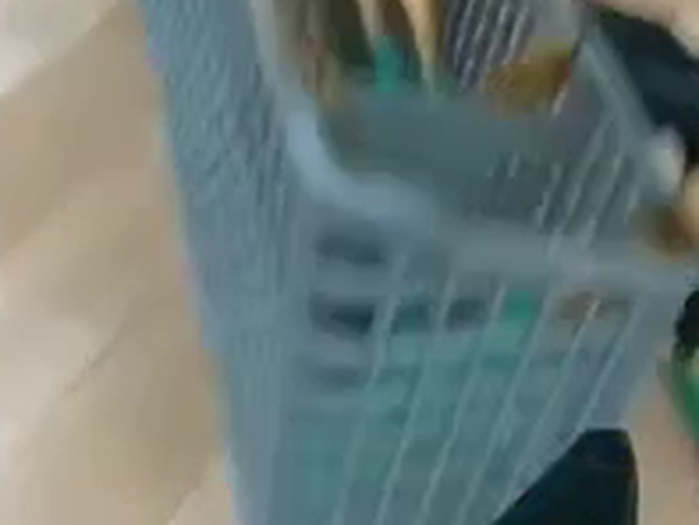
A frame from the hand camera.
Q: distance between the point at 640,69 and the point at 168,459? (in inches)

6.7

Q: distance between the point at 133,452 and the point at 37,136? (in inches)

5.4

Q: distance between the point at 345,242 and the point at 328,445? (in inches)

2.4

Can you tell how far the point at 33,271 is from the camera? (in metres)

0.379

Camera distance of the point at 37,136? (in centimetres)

42.1

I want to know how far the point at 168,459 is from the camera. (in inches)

13.3

